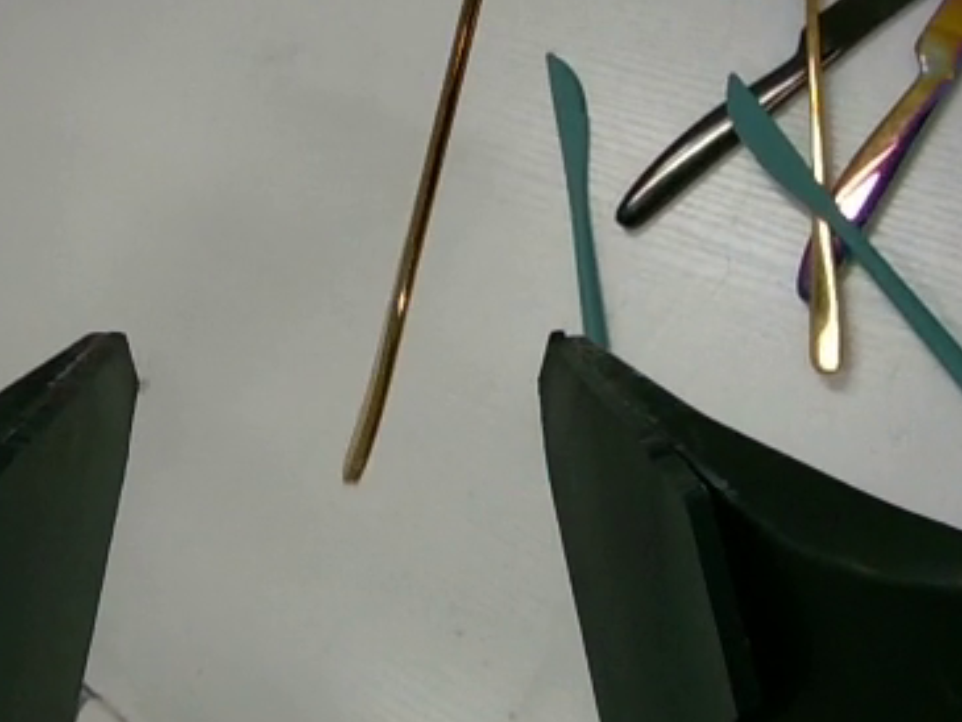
How far does the gold spoon at (449, 111) sit from the gripper fingertips (cm)?
About 34.8 centimetres.

